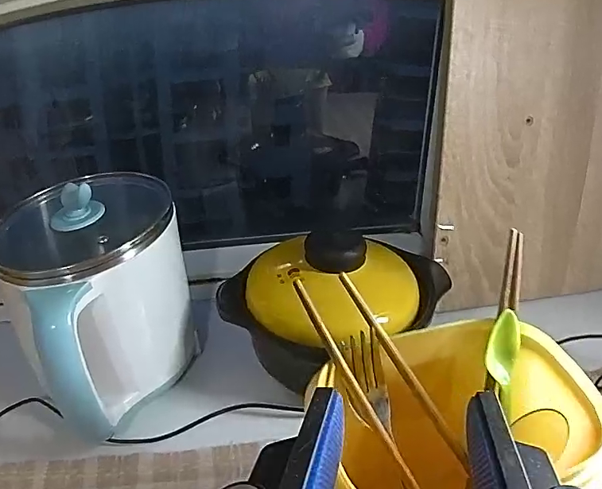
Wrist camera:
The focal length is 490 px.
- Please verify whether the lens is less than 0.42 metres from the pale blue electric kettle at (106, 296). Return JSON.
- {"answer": true}
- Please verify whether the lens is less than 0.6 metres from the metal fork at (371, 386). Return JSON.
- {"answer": true}
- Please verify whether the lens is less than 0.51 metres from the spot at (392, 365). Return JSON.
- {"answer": true}
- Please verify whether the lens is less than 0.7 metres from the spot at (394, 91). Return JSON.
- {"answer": true}
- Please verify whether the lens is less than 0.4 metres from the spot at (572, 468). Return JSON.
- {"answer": true}
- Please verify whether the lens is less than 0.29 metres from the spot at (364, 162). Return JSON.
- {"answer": false}
